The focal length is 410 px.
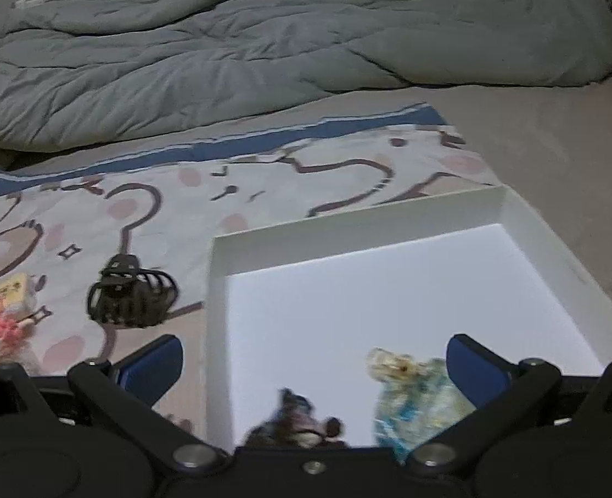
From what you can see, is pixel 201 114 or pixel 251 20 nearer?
pixel 201 114

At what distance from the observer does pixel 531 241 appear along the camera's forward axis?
14.48 inches

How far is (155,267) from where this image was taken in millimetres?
427

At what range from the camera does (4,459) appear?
0.139 feet

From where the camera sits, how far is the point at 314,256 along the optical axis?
0.412 meters

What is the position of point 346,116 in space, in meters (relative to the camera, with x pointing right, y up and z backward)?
(0.069, 0.230, -0.681)

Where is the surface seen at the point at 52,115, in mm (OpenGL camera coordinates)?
(-498, 255, -656)

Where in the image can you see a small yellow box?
(10, 293)

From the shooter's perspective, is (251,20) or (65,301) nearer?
(65,301)

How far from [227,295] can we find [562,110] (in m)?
0.724

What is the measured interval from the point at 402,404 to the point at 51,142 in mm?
769

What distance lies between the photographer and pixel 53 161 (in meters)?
0.693

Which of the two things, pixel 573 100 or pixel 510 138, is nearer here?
pixel 510 138

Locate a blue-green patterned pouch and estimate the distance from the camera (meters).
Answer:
(413, 399), 0.259 meters

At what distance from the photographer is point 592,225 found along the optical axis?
1.408ft

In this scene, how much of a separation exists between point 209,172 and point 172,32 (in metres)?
0.527

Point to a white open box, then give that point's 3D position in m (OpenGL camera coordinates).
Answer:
(217, 311), at (-0.078, -0.055, -0.351)

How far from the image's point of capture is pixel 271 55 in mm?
721

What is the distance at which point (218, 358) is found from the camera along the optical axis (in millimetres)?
313

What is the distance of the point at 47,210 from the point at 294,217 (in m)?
0.370
